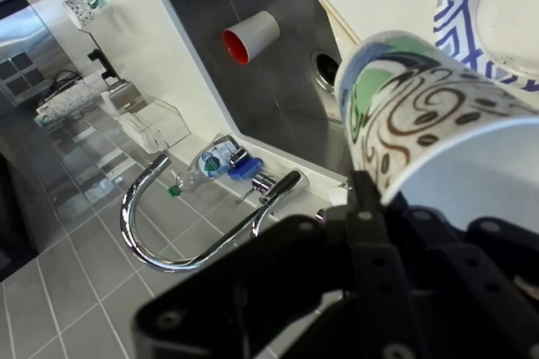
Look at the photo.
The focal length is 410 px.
> Need to know how long the red-lined cup is before moving on.
135 mm
> How much jaw opening does the red-lined cup require?
83 mm
> Estimate depth: the red-lined cup.
948 mm
> From where this photo was taken, how far away is the sink?
1149 mm
> What's the as-the-crow-flies distance from the red-lined cup at (255, 34) to the sink at (289, 127)?
292 mm
